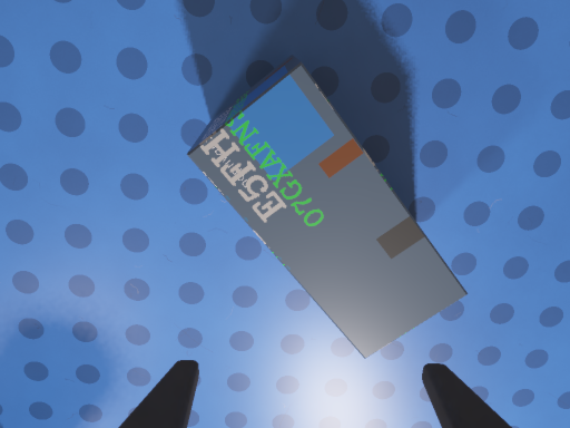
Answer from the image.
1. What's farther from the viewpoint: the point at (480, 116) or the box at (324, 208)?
point at (480, 116)
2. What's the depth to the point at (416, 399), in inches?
12.5
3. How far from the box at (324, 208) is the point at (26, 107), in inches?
6.7
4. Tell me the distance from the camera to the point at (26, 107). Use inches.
9.5
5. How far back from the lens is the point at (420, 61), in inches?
9.4
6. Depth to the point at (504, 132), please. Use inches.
9.9
